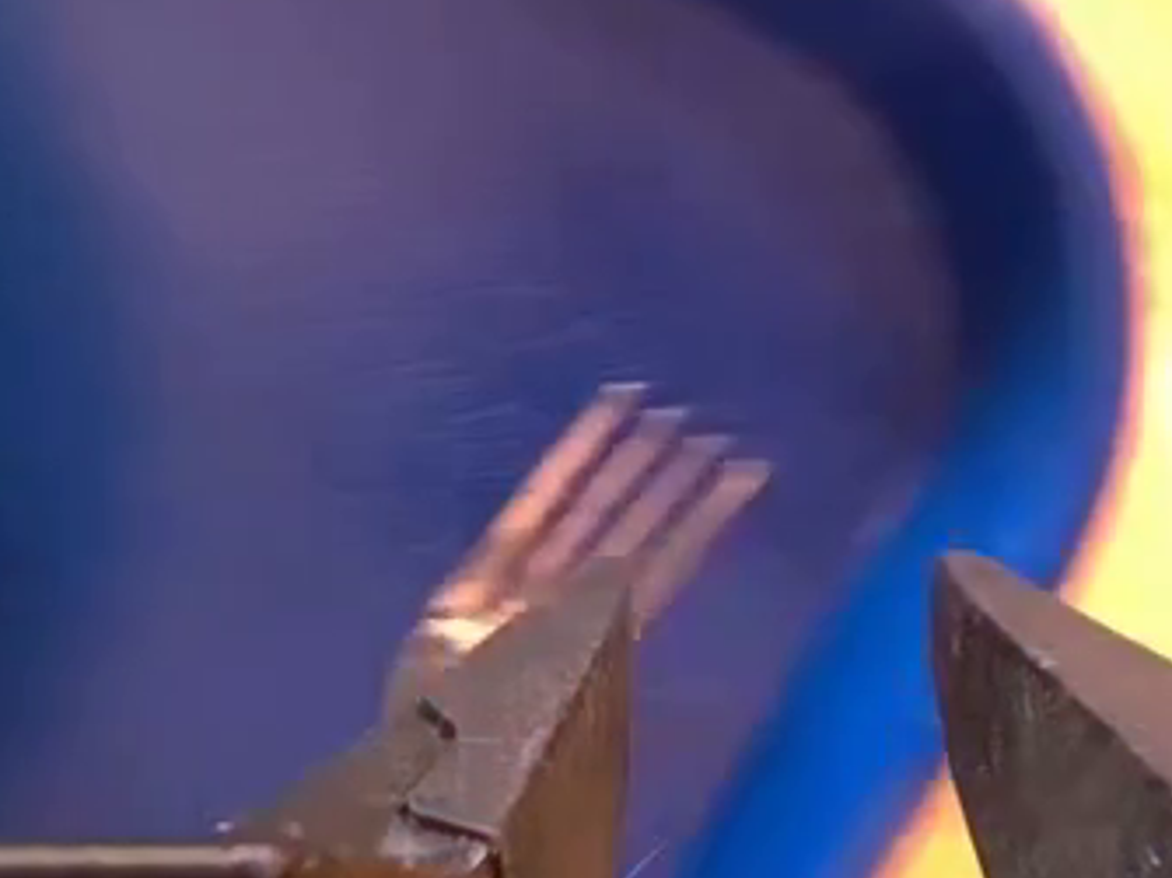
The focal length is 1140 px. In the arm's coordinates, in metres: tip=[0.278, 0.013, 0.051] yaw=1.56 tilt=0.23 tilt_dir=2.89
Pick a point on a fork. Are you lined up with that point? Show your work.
Fork: pixel (634, 494)
Spot straight below the gripper: (734, 471)
Gap right in the image ~ -0.015 m
Gap up in the image ~ -0.003 m
Image right, in the arm's axes = (cos(yaw), sin(yaw)) = (cos(1.56), sin(1.56)) = (0.011, 1.000)
Image up, in the arm's axes = (-sin(yaw), cos(yaw)) = (-1.000, 0.011)
Move = gap right * image right + gap up * image up = -0.015 * (0.011, 1.000) + (-0.003) * (-1.000, 0.011) = (0.003, -0.015) m
New position = tip + move = (0.278, 0.013) + (0.003, -0.015) = (0.281, -0.002) m
Length of the move = sqrt(0.003**2 + (-0.015)**2) = 0.015 m
Lined up (within 0.02 m)? 0.015 < 0.02, so yes
